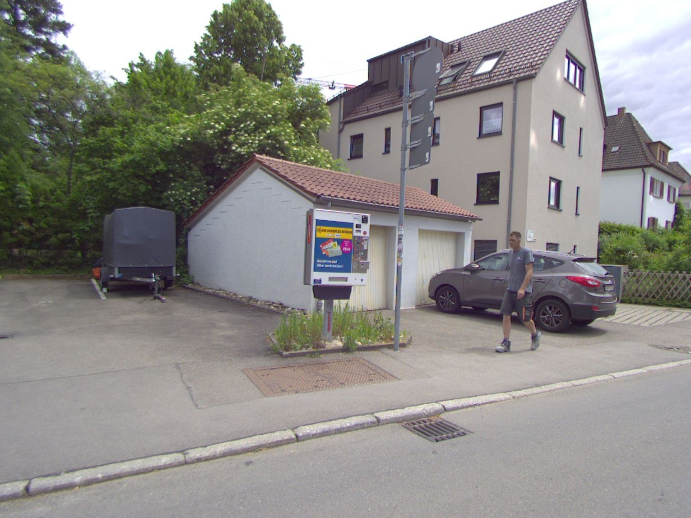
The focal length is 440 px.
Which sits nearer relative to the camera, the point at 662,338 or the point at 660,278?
the point at 662,338

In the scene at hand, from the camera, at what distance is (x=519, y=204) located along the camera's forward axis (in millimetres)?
17995

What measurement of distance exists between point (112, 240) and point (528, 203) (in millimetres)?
15232

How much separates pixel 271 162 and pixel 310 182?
4.16 feet

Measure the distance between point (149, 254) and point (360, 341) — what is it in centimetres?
659

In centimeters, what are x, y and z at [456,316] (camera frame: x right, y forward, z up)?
(262, 1050, -131)

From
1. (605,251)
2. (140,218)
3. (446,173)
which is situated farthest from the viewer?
(605,251)

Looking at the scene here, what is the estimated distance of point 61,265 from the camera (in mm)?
13464

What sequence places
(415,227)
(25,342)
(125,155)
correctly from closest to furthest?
(25,342)
(415,227)
(125,155)

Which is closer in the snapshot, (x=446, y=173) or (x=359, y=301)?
(x=359, y=301)

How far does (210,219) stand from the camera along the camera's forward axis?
12.3m

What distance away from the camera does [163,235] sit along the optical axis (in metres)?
10.9

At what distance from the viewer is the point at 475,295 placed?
1082cm

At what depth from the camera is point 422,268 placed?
12741mm

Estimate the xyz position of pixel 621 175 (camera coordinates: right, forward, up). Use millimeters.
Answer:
(21076, 34308, 6112)

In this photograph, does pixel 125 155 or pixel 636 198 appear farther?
pixel 636 198

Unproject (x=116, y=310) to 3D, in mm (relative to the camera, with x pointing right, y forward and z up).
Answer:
(-4547, 8738, -981)

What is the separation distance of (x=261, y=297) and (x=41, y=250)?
8421 millimetres

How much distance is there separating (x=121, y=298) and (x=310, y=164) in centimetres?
558

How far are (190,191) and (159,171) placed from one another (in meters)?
1.68

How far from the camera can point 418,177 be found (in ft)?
70.0

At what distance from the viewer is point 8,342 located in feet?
19.8

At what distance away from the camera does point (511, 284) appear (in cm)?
748
